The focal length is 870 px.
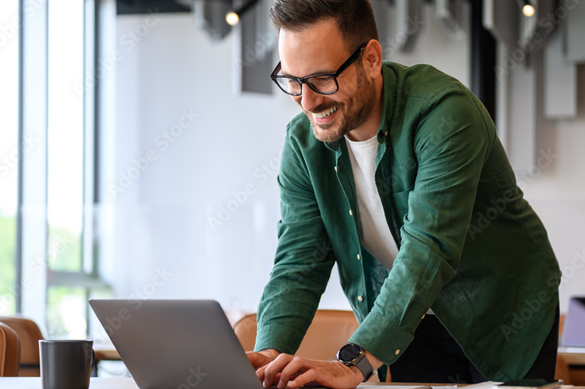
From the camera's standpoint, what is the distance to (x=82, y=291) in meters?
6.32

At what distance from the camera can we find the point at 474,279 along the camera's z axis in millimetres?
1812

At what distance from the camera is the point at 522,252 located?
185cm

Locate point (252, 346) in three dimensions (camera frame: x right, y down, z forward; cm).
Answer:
(-10, 37, 213)

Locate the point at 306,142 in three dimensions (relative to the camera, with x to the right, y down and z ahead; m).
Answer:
(0.03, -0.11, 1.86)

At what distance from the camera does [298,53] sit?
1584 mm

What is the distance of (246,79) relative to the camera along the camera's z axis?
20.4 feet

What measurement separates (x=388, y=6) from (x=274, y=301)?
15.5 feet

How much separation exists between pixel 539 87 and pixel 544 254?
4.37m

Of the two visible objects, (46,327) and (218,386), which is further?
(46,327)

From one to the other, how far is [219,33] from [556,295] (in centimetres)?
463

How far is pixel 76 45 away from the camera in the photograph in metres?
6.39

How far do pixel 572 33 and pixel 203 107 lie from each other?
108 inches

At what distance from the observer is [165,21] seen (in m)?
6.70

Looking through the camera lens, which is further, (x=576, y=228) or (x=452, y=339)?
(x=576, y=228)

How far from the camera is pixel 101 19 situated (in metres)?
6.67

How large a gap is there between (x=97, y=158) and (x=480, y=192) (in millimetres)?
5261

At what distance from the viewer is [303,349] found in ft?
7.02

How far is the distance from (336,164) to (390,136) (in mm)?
137

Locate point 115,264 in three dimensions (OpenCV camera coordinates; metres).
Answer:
(-1.30, 0.51, 6.43)

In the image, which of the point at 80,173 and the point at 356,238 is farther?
the point at 80,173

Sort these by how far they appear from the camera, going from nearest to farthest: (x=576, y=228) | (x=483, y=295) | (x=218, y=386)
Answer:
(x=218, y=386) → (x=483, y=295) → (x=576, y=228)

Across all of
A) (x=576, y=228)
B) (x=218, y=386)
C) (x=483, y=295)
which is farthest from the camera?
(x=576, y=228)
